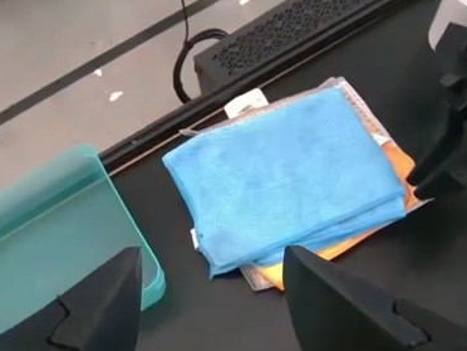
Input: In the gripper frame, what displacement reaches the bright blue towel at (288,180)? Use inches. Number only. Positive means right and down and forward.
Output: [3.9, 2.7, 11.5]
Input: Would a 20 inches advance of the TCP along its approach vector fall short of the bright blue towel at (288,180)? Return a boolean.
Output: false
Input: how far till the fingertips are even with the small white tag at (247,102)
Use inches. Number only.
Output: 16.2
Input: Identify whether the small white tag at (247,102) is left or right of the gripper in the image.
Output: right
